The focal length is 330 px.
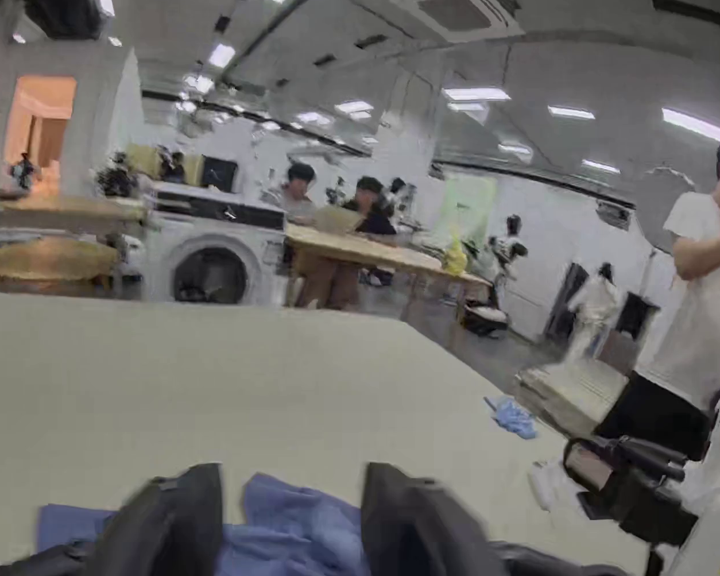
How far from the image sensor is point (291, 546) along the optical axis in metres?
0.277

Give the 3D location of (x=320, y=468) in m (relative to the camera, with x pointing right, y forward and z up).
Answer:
(-0.049, 0.422, -0.260)

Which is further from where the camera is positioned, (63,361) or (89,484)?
(63,361)

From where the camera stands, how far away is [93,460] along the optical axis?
0.264 metres

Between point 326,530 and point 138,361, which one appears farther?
point 138,361

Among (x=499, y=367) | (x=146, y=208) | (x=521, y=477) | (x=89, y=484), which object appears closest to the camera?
(x=89, y=484)

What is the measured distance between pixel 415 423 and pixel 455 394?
9.55 inches

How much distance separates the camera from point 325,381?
672 mm

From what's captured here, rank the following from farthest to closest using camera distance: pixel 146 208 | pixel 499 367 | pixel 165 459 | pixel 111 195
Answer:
pixel 499 367 > pixel 111 195 > pixel 146 208 > pixel 165 459

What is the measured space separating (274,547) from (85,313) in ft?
2.219

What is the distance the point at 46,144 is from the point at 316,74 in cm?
721.5

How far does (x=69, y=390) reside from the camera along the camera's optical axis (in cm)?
34.6

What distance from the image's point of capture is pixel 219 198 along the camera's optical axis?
1.203 m

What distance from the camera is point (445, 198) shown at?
5.567 metres

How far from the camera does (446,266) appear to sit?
2.249 metres

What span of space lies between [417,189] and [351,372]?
22.364 feet

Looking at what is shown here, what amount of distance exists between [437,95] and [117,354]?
7.839 metres

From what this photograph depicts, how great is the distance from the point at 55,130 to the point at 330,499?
265.05 inches

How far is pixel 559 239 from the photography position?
4337 mm

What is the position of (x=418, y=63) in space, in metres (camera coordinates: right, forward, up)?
(1.518, 6.138, 4.867)

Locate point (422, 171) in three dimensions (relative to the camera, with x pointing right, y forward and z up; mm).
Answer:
(1428, 6926, 2538)

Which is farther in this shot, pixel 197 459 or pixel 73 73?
pixel 73 73

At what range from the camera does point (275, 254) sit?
1.424 metres
